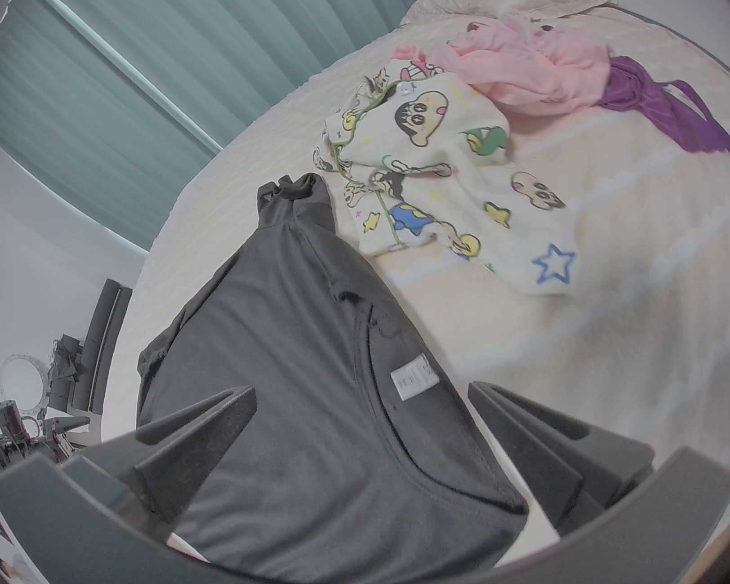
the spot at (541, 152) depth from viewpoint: 164 mm
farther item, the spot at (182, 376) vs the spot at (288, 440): The spot at (182, 376)
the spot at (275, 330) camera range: 228 mm
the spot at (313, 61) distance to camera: 895 mm
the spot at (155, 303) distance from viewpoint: 513 mm
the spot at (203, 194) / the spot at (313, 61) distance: 970 mm
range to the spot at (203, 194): 710 mm
